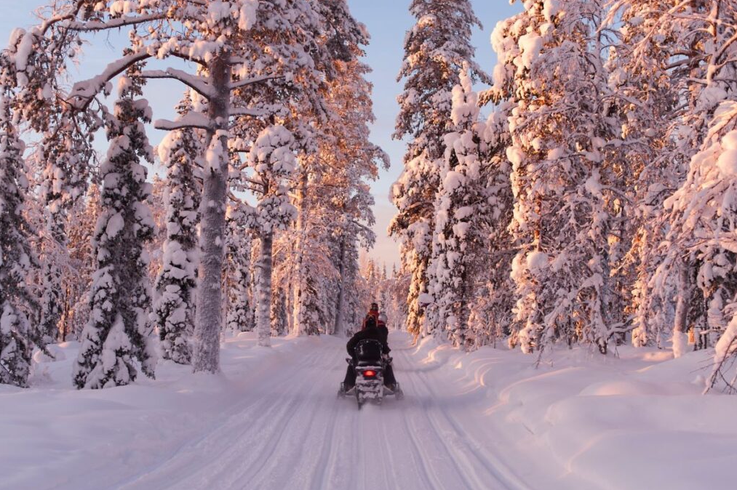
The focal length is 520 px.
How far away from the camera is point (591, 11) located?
12.5m

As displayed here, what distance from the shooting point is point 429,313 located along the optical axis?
24976mm

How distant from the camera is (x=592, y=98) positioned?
1276cm

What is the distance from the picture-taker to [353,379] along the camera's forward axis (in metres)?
11.5

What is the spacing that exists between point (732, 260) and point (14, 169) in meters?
16.6

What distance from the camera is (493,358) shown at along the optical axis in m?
15.3

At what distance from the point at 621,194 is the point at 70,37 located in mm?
13118

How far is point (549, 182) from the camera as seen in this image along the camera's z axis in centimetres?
1364

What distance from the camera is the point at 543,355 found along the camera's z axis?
48.2ft

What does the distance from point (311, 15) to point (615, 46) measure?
760 cm

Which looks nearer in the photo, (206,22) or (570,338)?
(206,22)

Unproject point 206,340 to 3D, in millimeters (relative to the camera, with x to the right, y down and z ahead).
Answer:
(-3971, 2353, 12788)

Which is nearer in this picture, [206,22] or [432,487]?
[432,487]

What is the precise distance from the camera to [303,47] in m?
12.9

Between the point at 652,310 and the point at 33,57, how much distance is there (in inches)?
556

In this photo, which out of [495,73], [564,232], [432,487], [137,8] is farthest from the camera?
[495,73]

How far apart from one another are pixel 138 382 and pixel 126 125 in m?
5.87

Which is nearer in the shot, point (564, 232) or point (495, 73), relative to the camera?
point (564, 232)

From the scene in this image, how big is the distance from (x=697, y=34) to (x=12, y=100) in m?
15.6

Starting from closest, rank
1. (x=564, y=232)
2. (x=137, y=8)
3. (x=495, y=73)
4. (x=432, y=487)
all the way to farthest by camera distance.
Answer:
1. (x=432, y=487)
2. (x=137, y=8)
3. (x=564, y=232)
4. (x=495, y=73)

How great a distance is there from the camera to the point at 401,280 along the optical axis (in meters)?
38.1

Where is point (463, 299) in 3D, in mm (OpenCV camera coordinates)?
(3775, 2147, 20568)

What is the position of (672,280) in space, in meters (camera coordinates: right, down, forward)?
(5.11, 0.59, 8.72)
